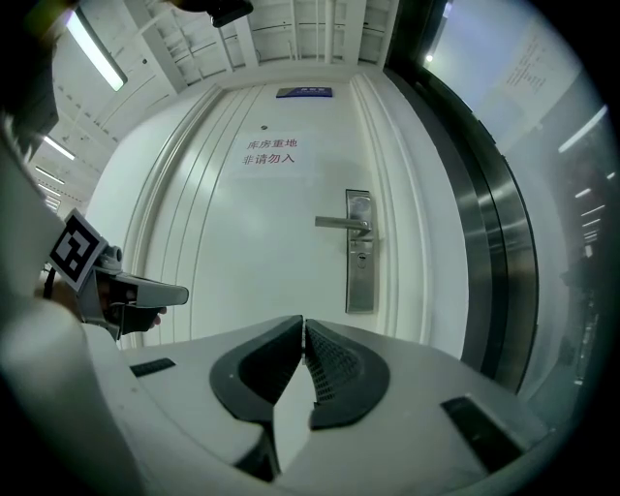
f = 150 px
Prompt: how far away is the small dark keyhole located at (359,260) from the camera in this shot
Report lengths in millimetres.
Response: about 348 millimeters

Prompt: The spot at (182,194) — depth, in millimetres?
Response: about 434 millimeters

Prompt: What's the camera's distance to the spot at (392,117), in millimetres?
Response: about 415 millimeters

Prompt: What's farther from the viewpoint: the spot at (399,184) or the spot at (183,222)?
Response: the spot at (183,222)

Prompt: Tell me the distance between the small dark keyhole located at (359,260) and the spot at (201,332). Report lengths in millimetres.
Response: about 492 millimeters

